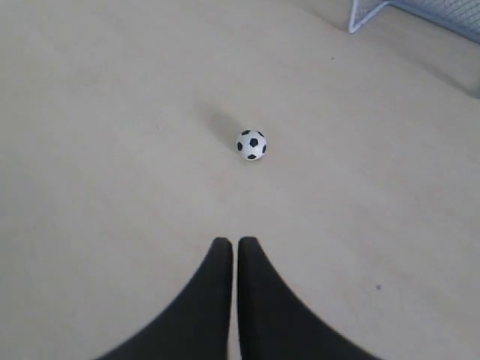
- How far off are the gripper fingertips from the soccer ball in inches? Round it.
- It measures 12 inches.
